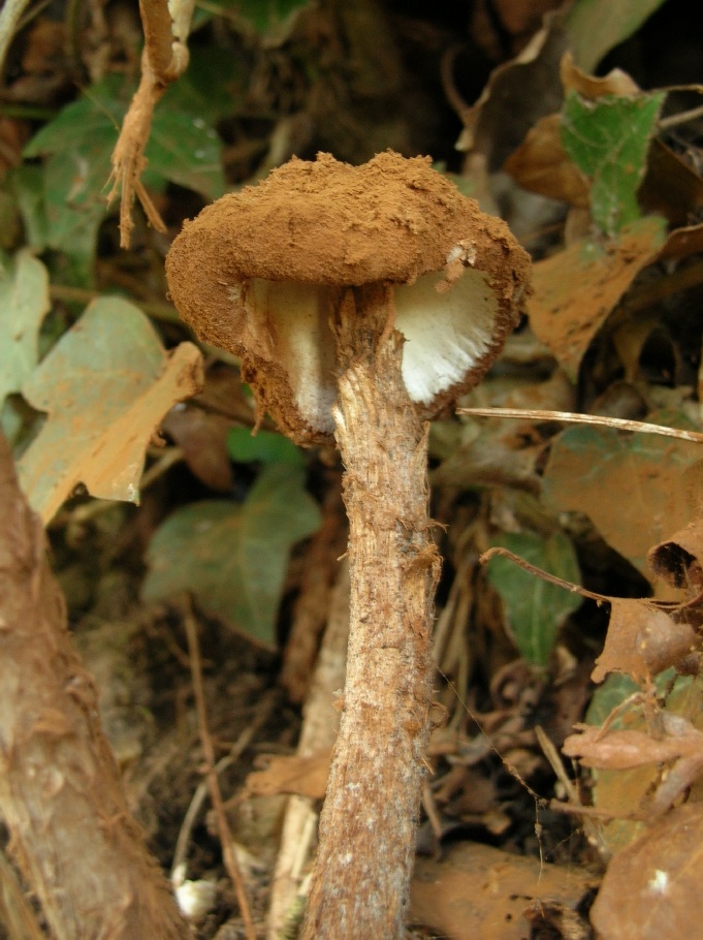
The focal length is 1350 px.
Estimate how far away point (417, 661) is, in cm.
17.4
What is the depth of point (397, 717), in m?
0.171
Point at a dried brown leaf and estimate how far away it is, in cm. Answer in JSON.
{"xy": [594, 291], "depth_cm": 21.7}
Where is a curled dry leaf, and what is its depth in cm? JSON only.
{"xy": [101, 405], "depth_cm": 22.7}
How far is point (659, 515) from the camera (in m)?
0.199
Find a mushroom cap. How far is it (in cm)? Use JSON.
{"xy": [340, 254], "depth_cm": 17.0}
